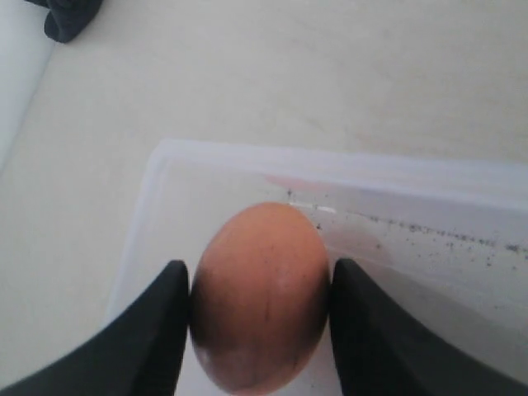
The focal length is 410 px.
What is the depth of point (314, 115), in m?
0.172
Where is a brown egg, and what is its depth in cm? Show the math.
Position in the image: (261, 285)
Edges: (191, 297), (326, 301)
Apparent size = √((326 - 191)² + (301 - 297)²) = 135 px
True size ≈ 3.1 cm
Depth = focal length · true size / apparent size = 410 · 3.1 / 135 = 9.4 cm
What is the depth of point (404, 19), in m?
0.153
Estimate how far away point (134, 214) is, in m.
0.258
